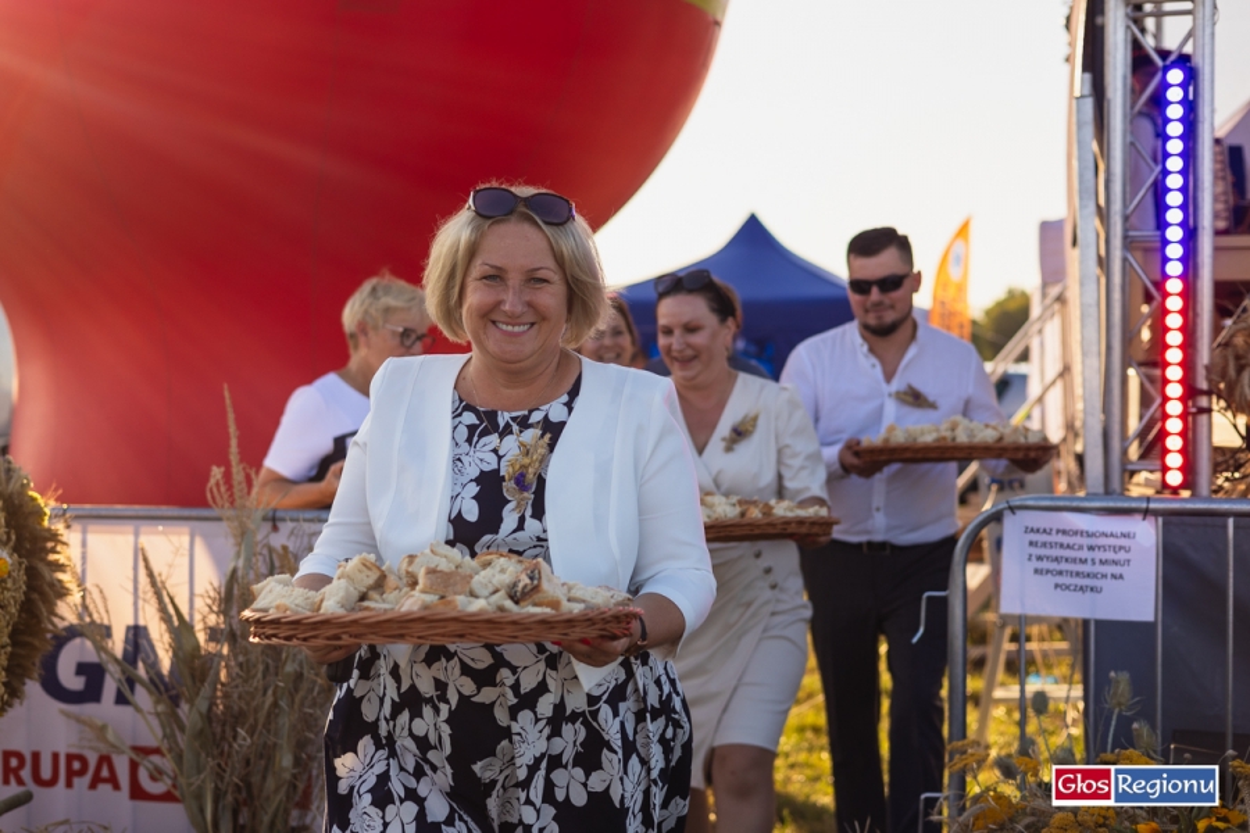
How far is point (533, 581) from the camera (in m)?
2.16
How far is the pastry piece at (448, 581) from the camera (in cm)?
217.8
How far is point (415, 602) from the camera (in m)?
2.13
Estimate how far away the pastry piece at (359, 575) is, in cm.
229.3
